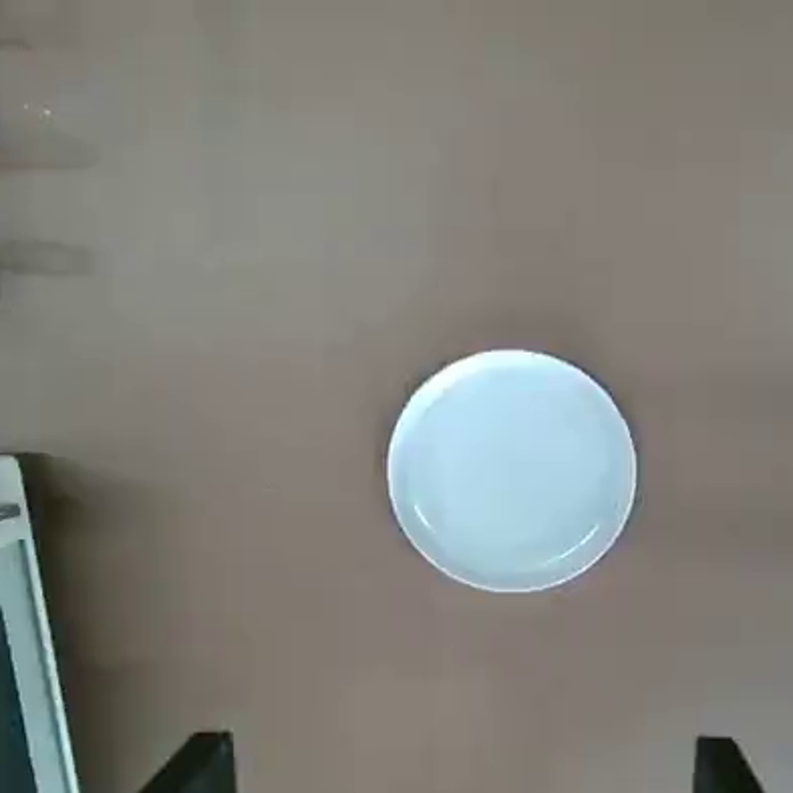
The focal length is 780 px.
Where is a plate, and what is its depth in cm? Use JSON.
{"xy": [510, 457], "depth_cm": 59.2}
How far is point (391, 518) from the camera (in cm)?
61.8
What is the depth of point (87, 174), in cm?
56.3
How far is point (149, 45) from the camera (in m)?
0.540
